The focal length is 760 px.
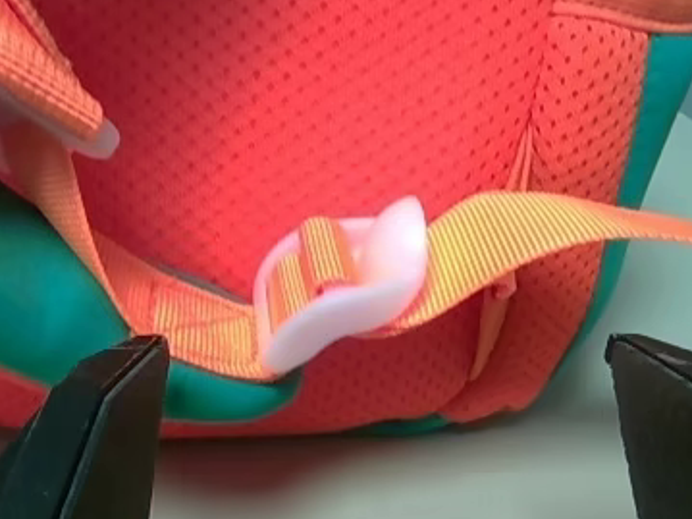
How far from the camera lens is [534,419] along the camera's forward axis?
0.19 m

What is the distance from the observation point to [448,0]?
0.16 metres

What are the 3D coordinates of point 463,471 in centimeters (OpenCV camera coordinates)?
(2.7, 5.0, 17.5)

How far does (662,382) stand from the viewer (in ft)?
0.34

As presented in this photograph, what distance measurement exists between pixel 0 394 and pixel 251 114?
78mm

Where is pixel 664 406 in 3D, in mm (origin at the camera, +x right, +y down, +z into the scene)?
(44, 20, 104)

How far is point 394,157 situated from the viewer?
17.4cm

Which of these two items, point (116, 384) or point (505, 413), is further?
point (505, 413)

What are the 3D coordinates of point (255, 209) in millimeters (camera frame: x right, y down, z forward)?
(-21, -11, 176)

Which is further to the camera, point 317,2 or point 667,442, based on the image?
point 317,2

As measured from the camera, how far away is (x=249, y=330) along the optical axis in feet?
0.54

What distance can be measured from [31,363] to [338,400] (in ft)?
0.23

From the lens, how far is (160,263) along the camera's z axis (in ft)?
0.58

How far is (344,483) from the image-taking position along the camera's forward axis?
0.17m

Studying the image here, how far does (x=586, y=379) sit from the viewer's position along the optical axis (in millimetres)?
211

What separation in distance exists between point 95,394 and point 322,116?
9.3 centimetres

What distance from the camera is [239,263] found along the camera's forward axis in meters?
0.18

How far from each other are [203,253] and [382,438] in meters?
0.06

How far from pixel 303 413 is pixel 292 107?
68mm

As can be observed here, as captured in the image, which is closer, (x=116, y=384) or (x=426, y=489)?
(x=116, y=384)

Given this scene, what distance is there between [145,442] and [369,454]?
0.08 m
